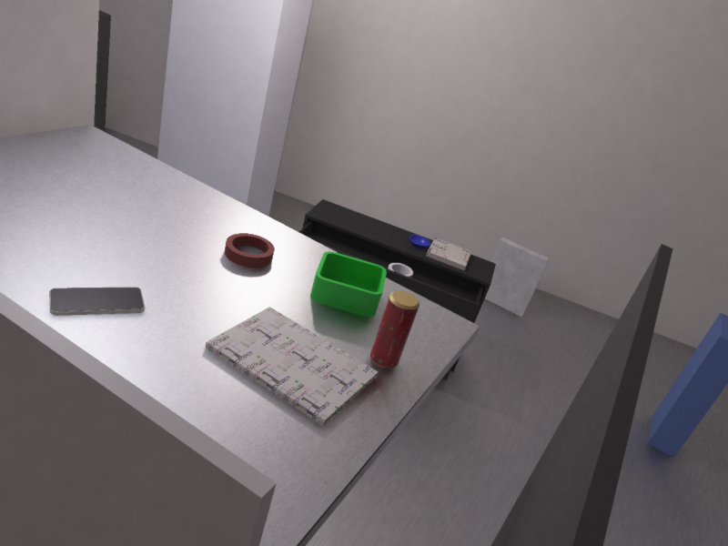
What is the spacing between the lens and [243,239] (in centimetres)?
129.7

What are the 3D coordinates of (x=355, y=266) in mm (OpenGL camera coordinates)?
(-18, 14, -1271)

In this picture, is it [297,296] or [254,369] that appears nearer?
[254,369]

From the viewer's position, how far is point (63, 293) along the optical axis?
100.2cm

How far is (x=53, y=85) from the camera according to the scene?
4.931 feet

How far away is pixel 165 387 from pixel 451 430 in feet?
5.213

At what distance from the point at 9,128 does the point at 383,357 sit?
1.083 meters

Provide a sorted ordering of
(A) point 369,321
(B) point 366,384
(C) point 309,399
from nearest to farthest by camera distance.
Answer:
(C) point 309,399, (B) point 366,384, (A) point 369,321

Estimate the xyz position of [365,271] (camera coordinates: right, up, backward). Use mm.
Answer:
(3, 3, -1274)

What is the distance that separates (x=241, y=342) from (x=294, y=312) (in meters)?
0.157

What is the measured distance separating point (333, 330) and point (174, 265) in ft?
1.099

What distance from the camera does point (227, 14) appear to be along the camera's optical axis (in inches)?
103.43

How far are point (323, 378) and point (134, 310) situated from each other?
336 mm

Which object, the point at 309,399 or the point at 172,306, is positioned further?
the point at 172,306

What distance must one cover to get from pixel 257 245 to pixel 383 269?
27.7cm

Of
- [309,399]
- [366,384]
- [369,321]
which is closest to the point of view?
[309,399]

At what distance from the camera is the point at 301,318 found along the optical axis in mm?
1129

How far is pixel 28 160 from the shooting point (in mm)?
1383

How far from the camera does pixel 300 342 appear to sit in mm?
1048

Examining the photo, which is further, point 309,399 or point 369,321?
point 369,321

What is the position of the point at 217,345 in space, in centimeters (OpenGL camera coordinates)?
(-23.7, -11.7, -98.5)

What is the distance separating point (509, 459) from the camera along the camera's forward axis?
224.2cm

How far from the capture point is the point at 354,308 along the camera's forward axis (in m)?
1.185
